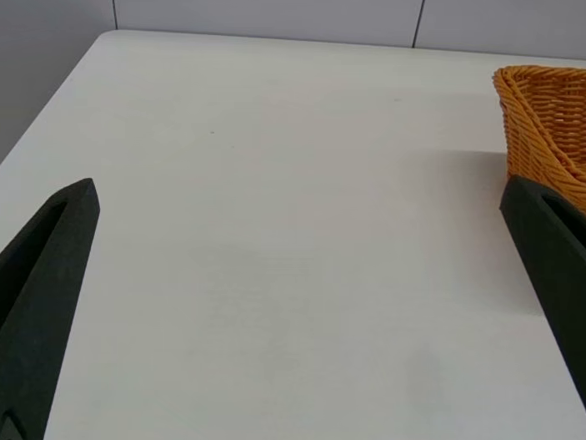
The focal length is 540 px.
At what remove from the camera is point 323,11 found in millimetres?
708

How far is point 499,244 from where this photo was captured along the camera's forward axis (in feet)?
1.438

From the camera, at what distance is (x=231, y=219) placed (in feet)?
1.403

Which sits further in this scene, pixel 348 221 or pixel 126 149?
pixel 126 149

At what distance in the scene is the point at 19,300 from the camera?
0.082 meters

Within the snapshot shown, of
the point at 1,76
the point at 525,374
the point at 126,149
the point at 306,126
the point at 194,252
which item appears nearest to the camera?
the point at 525,374

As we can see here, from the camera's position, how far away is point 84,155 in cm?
47.5

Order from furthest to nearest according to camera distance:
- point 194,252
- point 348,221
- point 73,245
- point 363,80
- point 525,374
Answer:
point 363,80 > point 348,221 > point 194,252 > point 525,374 > point 73,245

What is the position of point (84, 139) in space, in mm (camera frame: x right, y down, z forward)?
(-197, -76, 496)

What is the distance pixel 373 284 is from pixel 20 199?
0.935 feet

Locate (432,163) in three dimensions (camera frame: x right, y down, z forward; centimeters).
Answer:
(13.3, -5.5, 52.3)

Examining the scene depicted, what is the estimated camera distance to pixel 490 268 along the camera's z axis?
1.364 feet

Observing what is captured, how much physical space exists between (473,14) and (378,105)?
0.236 meters

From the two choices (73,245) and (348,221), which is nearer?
(73,245)

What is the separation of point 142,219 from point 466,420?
267mm

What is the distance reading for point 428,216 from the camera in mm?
458

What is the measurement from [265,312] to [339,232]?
0.345 feet

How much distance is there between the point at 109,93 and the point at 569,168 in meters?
0.442

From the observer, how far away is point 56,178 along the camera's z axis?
44.5 cm

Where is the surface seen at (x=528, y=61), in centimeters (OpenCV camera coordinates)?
(32.6, -22.0, 75.6)

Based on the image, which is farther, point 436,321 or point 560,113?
point 560,113

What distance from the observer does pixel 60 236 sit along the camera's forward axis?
9.6 centimetres

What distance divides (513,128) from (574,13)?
1.383ft
